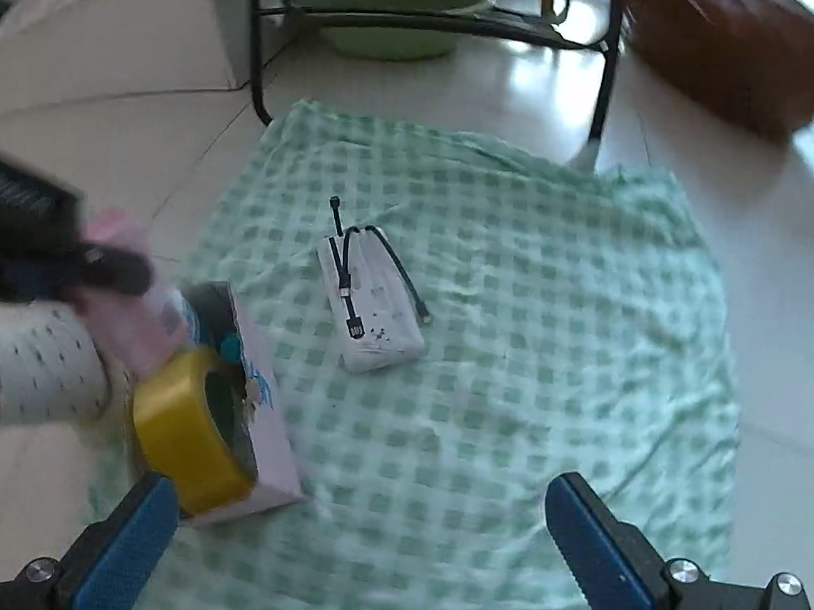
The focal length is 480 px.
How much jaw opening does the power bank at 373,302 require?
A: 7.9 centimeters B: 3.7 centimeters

A: 7.9 centimeters

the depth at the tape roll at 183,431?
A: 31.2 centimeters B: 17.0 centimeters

A: 31.2 centimeters

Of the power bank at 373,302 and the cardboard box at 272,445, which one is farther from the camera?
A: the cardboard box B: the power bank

B: the power bank

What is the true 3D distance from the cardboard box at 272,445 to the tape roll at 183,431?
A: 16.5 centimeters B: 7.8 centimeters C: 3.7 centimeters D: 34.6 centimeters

B: 7.8 centimeters

